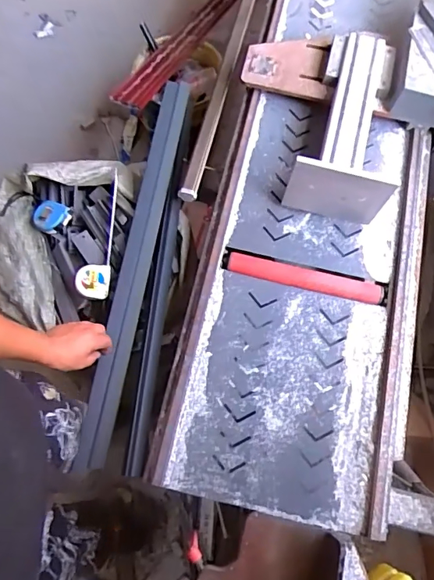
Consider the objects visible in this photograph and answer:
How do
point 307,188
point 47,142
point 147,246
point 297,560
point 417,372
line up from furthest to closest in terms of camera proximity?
point 47,142 → point 417,372 → point 147,246 → point 307,188 → point 297,560

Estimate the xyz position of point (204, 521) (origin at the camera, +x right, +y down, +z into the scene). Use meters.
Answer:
(-0.037, 0.659, 1.316)

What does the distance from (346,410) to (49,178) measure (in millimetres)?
750

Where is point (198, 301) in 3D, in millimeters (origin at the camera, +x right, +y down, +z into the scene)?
(-35, 21, 873)

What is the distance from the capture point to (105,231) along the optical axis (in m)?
0.98

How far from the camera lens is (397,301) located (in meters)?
0.89

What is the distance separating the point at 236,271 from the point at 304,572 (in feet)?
1.71

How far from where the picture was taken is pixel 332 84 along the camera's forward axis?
3.299 feet

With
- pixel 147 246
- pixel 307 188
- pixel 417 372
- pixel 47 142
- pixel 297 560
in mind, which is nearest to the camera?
pixel 297 560

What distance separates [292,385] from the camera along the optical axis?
843mm

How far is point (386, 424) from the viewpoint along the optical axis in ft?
2.65

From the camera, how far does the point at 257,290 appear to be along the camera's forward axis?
0.90 meters

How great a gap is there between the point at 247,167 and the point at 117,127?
3.529 ft

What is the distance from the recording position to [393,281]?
91.0 centimetres

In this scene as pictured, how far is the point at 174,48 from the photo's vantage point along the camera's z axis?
147.5 cm

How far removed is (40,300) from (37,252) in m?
0.11

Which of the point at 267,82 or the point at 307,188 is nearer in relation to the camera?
the point at 307,188

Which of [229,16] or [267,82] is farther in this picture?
[229,16]

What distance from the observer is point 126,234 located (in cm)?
96.8

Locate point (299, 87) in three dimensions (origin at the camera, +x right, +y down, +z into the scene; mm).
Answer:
(181, -444, 1017)

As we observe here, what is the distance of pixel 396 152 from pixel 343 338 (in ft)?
1.47

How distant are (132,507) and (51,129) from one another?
1479mm

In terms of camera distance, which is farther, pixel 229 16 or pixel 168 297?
pixel 229 16
